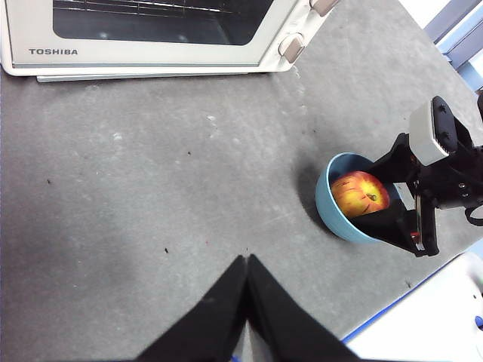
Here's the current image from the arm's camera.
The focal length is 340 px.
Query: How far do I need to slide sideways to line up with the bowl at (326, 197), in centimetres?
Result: Best guess: 9.3 cm to the right.
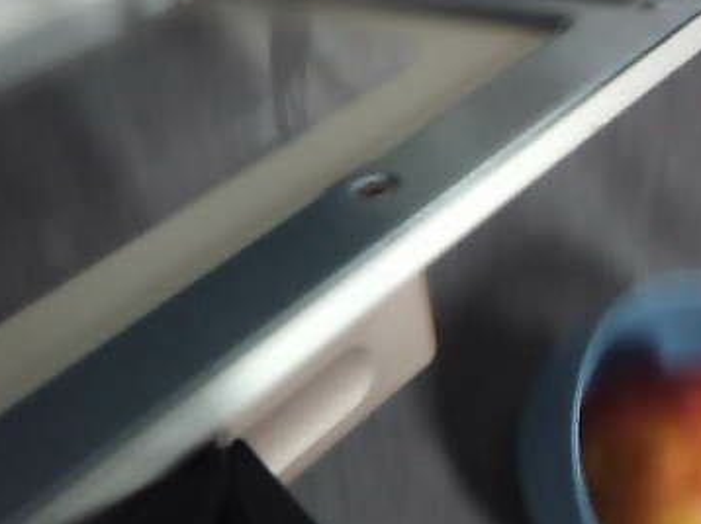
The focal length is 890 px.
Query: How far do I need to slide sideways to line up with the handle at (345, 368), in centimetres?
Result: Best guess: 2.1 cm to the right.
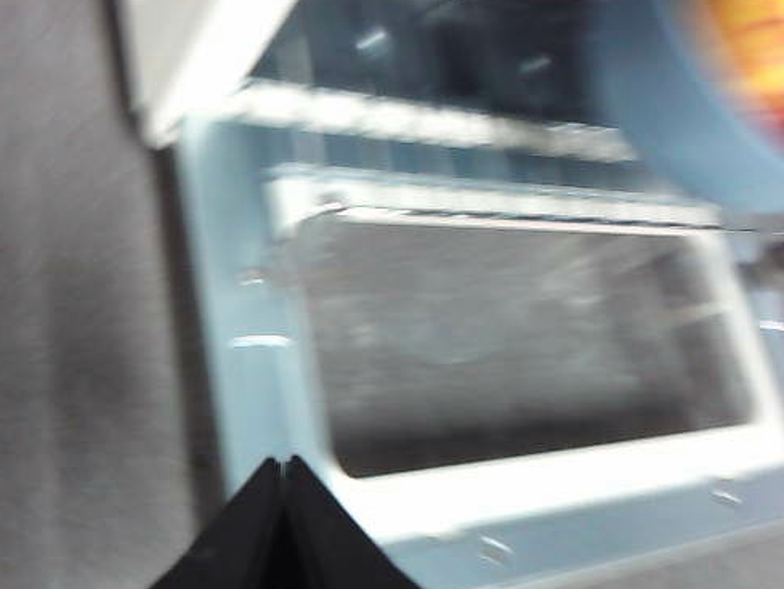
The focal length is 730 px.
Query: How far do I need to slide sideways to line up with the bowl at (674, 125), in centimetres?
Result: Best guess: 14.4 cm to the right.
